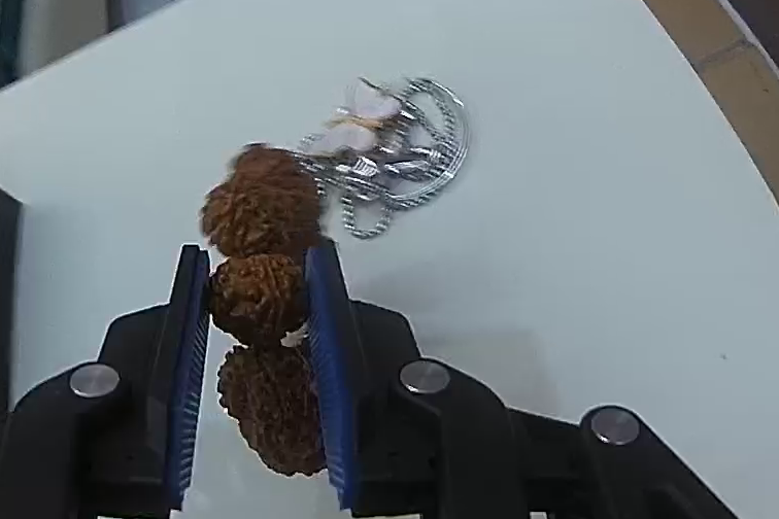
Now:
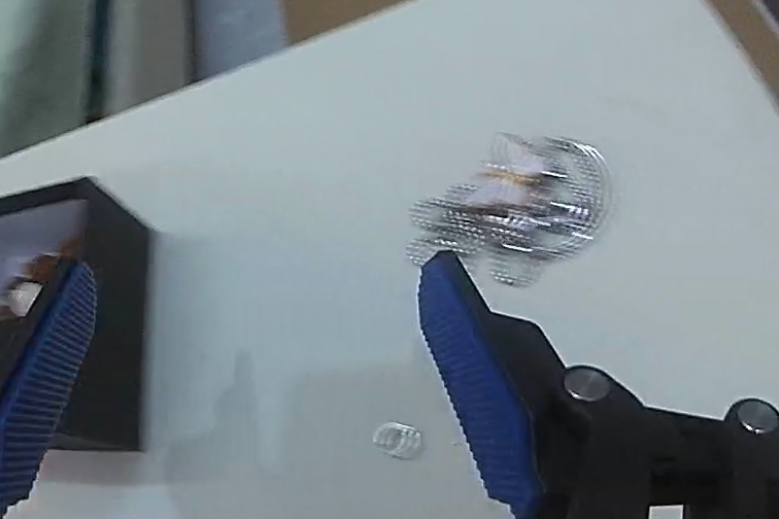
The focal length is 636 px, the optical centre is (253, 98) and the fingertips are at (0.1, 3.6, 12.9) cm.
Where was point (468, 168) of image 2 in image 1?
[323, 115]
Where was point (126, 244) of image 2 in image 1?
out of view
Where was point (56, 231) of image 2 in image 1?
out of view
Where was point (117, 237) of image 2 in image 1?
out of view
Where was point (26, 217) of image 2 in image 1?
out of view
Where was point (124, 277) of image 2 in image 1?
out of view
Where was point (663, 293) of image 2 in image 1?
[533, 241]
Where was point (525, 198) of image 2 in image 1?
[375, 143]
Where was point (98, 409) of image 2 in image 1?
out of view
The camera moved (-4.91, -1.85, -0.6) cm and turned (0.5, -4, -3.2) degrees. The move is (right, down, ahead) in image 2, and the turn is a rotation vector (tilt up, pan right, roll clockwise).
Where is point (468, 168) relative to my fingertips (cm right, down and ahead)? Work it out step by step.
In image 1: (323, 115)
Lens distortion: too large to triangulate
Estimated depth ≈ 26.7 cm
Right of the camera ≈ 9.5 cm
Down from the camera ≈ 3.1 cm
From the fingertips = (right, down, depth) - fingertips = (9.5, 3.1, 26.7) - (0.1, 3.6, 12.9) = (9.4, -0.5, 13.8) cm
If I closed now, would that point be between the fingertips? no
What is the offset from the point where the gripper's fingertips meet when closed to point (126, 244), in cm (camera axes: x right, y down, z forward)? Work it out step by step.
In image 1: out of view, so can't triangulate
Estimated depth ≈ 29.2 cm
Right of the camera ≈ -6.1 cm
Down from the camera ≈ 7.0 cm
From the fingertips = (right, down, depth) - fingertips = (-6.1, 7.0, 29.2) - (0.1, 3.6, 12.9) = (-6.2, 3.4, 16.3) cm
If I closed now, would that point be between the fingertips? no
